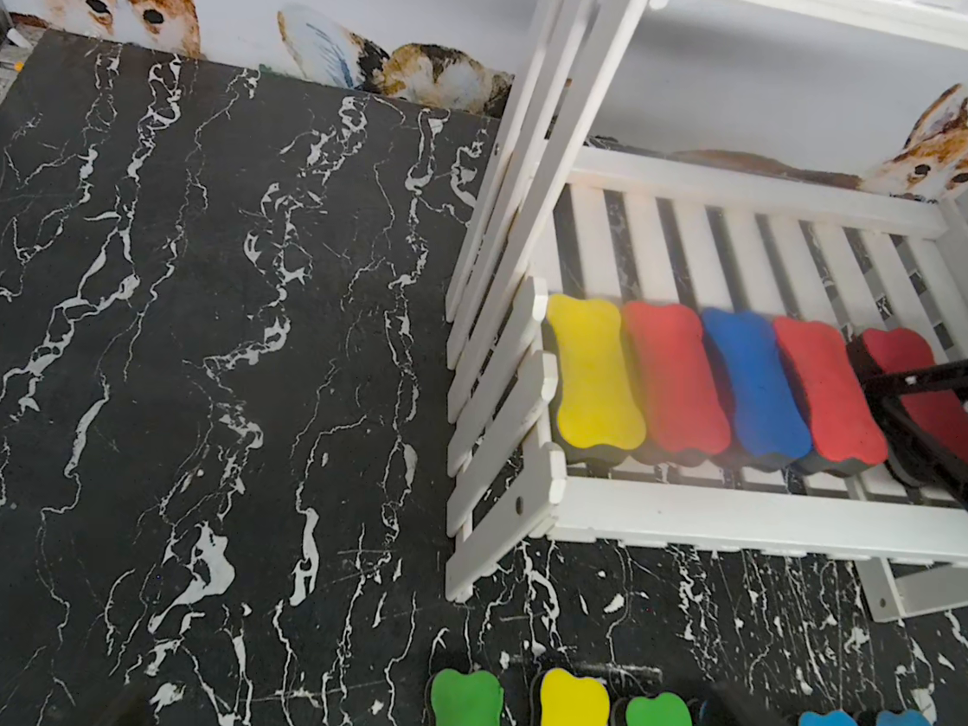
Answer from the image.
What does the red eraser near (687,423) measure lengthwise? Give it in millimeters. Return JSON.
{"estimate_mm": 67}
Please tell me the depth of the red eraser near (687,423) as seen from the camera. Give it in millimeters. Return JSON.
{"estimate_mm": 239}
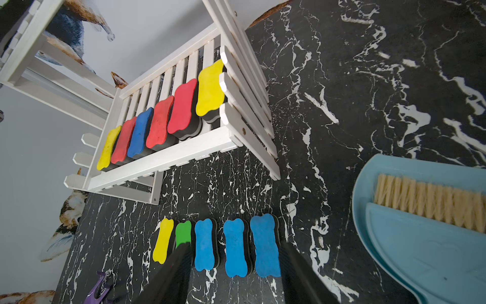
Please tell me the depth of the dustpan as seen from the camera. Give it in millimeters. Return JSON.
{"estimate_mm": 167}
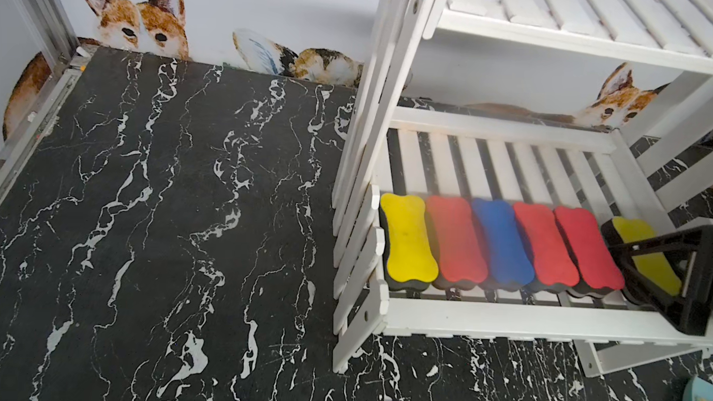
Please tell me the depth of the red eraser near (460,258) as seen from the camera. Give it in millimeters. Return JSON.
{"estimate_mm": 253}
